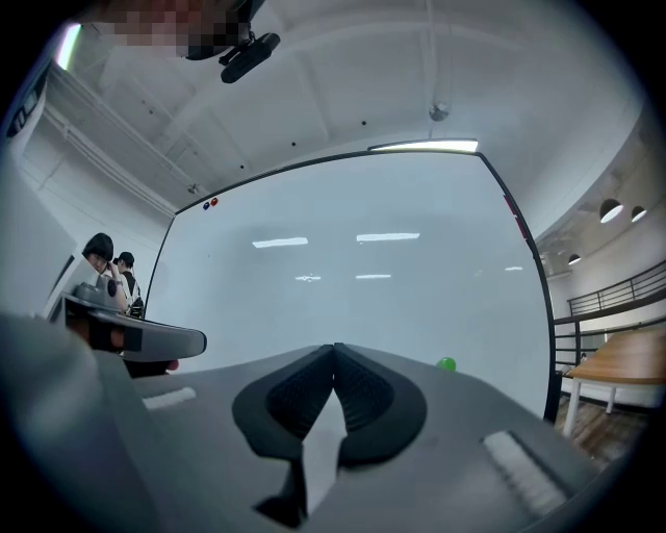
camera to the spot at x=262, y=338 longer than camera to the spot at x=441, y=347? True or false? Answer: true
I want to know how far the whiteboard at x=354, y=292 is from the camera. Roughly is fine. Say it as you would aloud. Answer: nine inches
From where this photo was taken, how far away is the spot at x=388, y=223? Roughly is fine. Say it as you would aloud. Answer: ten inches
How far into the scene is the spot at x=327, y=267, counting from the camera? Roughly is fine. Say it as you would aloud. Answer: ten inches
I want to know how far the spot at x=388, y=223 is from the whiteboard at x=354, y=292. Roughly is fine. Say it as you would aloud. Answer: five inches
How far from the spot at x=373, y=250 is the spot at x=262, y=338? Roughly is fine. Say it as you would aloud. Answer: ten inches
Camera-to-spot at x=296, y=299 range? Roughly is fine. Say it as you would aloud. Answer: ten inches
